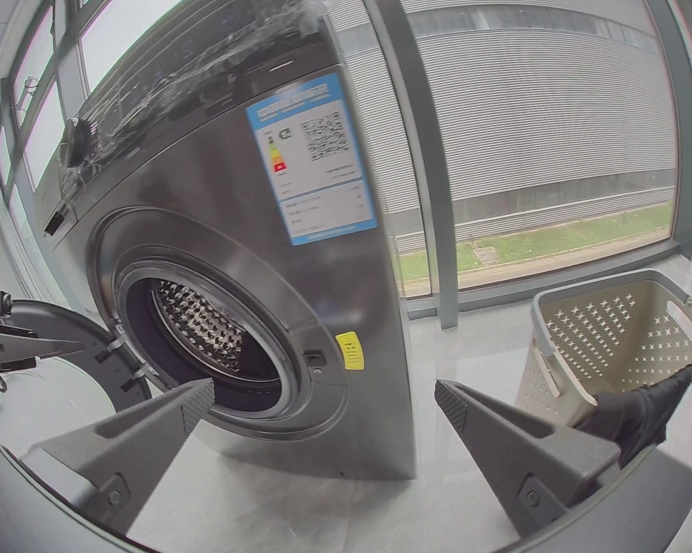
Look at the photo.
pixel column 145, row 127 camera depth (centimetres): 13.4
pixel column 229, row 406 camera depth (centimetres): 37.9
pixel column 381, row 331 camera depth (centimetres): 22.0
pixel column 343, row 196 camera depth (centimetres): 16.1
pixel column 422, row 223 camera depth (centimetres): 76.5
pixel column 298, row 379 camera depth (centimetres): 28.5
